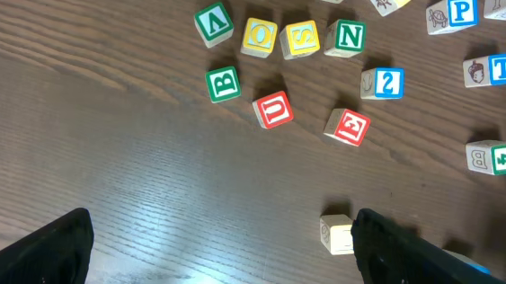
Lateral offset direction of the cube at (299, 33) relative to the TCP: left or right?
Right
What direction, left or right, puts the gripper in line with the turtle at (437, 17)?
Right
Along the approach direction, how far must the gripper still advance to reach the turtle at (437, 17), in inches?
10.0 inches
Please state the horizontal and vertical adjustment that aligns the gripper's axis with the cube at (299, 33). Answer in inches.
Right by 3.1 inches, up by 1.0 inches
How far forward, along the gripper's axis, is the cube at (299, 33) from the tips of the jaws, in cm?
22.7 centimeters
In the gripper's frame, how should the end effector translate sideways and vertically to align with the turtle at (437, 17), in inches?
Right by 9.1 inches, up by 1.5 inches
